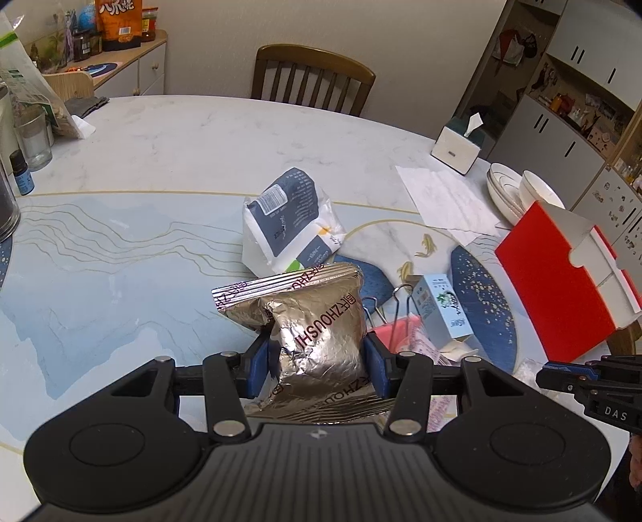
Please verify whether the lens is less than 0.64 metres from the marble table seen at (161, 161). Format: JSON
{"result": true}
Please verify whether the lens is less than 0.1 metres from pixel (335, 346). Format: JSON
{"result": false}
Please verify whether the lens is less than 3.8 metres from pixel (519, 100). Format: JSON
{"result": true}
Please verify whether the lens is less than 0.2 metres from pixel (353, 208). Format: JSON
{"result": false}
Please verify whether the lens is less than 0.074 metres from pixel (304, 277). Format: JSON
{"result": false}
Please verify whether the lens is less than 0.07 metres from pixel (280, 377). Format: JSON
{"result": false}
